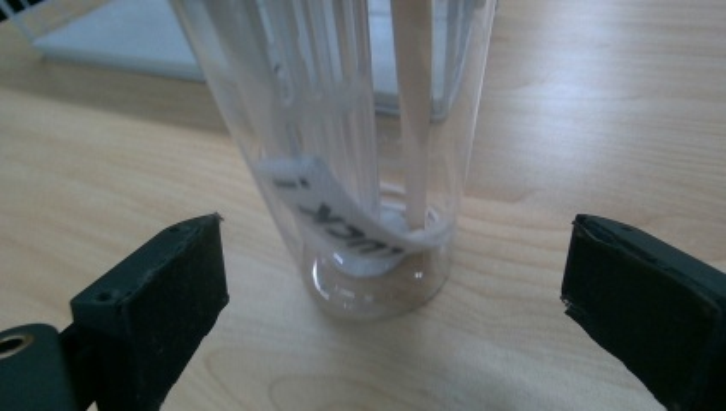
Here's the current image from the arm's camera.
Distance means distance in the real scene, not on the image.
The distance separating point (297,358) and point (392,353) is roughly 1.5in.
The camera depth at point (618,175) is 7.2in.
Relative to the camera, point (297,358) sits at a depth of 5.6in.
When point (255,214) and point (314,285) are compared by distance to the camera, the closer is point (314,285).
